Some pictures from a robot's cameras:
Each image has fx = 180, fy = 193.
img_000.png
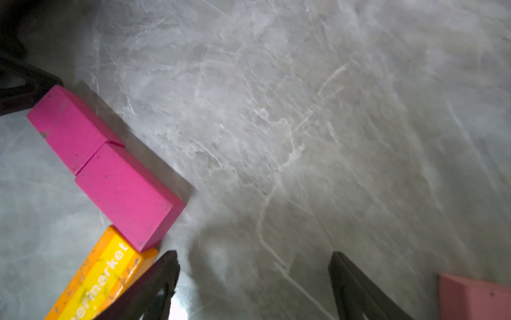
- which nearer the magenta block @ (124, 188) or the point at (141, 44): the magenta block @ (124, 188)
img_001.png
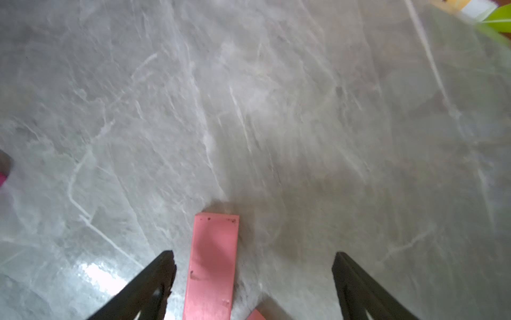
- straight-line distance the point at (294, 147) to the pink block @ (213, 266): 9.4 cm
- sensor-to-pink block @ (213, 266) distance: 11.1 cm
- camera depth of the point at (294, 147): 14.0 cm
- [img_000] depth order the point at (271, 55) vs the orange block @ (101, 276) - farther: the point at (271, 55)
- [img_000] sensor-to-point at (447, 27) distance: 12.1 cm
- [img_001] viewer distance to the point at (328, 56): 15.2 cm
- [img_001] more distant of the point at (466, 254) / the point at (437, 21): the point at (437, 21)
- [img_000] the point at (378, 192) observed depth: 10.4 cm
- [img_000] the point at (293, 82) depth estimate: 12.3 cm
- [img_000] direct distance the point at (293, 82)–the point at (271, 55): 2.6 cm
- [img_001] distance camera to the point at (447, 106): 15.1 cm
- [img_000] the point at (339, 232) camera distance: 10.2 cm
